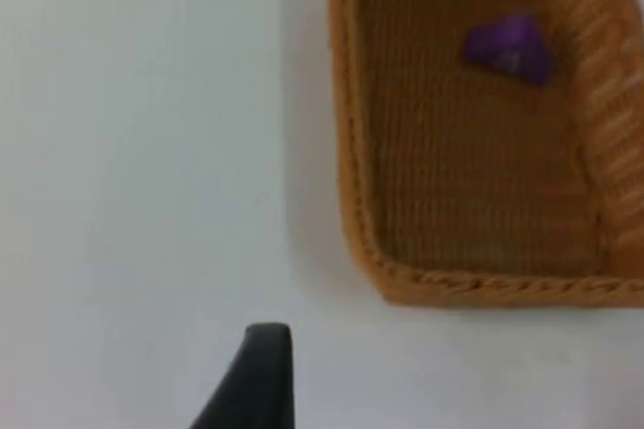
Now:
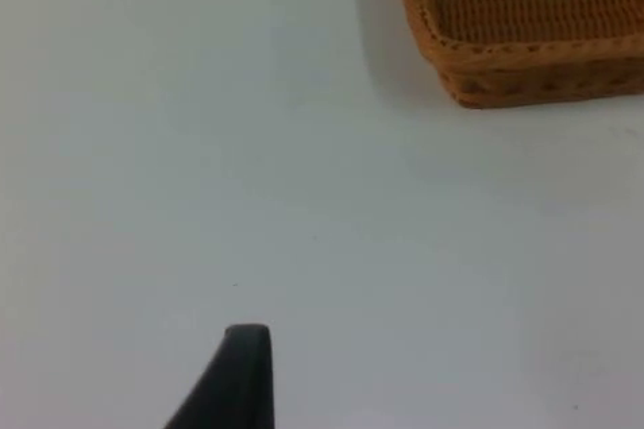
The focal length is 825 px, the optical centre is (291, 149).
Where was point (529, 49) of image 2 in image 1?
[474, 285]
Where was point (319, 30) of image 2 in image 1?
[237, 167]
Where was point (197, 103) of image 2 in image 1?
[83, 256]
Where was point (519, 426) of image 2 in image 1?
out of view
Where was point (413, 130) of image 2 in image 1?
[330, 326]
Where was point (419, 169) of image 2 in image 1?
[331, 383]
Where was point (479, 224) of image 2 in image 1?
out of view
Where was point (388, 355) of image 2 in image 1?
out of view
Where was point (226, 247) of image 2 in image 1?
out of view
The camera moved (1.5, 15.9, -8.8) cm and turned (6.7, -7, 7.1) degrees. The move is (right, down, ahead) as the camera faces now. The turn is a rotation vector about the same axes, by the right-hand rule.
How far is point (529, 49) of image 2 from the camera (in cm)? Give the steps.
In image 1: (474, 285)
Lens distortion: small
With the camera's turn undone = (474, 285) rotated by (-6.7, 7, -7.1) degrees = (612, 361)
Parallax in y = 361 - 49 = 312 px
Pixels from centre = 361 - 149 = 212 px
Depth = (focal length · move down - pixels from centre · move ahead) / parallax = (825 · 15.9 - 212 · (-8.8)) / 312 = (13117.5 - (-1865.6)) / 312 = 14983.1 / 312 = 48.0 cm
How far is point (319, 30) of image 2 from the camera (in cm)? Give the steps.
In image 1: (237, 167)
Lens distortion: small
With the camera's turn undone = (237, 167) rotated by (-6.7, 7, -7.1) degrees = (346, 264)
Parallax in y = 264 - 30 = 234 px
Pixels from centre = 264 - 149 = 115 px
Depth = (focal length · move down - pixels from centre · move ahead) / parallax = (825 · 15.9 - 115 · (-8.8)) / 234 = (13117.5 - (-1012)) / 234 = 14129.5 / 234 = 60.4 cm
